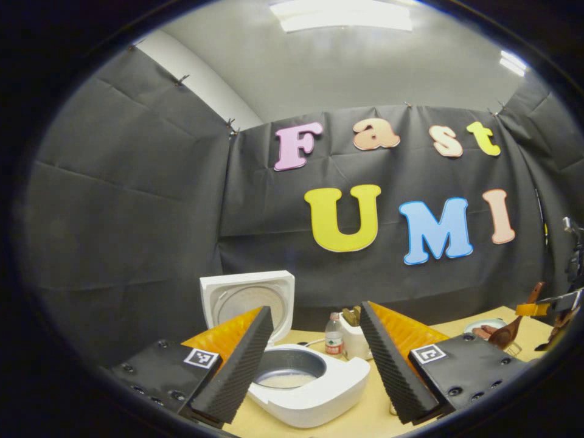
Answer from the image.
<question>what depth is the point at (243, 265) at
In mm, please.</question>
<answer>1006 mm from the camera.</answer>
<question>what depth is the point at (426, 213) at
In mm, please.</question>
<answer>Looks like 728 mm.</answer>
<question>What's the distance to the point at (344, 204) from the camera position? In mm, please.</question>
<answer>That's 891 mm.</answer>
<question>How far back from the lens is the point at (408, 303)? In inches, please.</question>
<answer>Roughly 26.5 in from the viewpoint.</answer>
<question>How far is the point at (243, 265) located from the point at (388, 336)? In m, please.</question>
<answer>Looks like 0.999 m.</answer>
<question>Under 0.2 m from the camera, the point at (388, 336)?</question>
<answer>Yes.</answer>
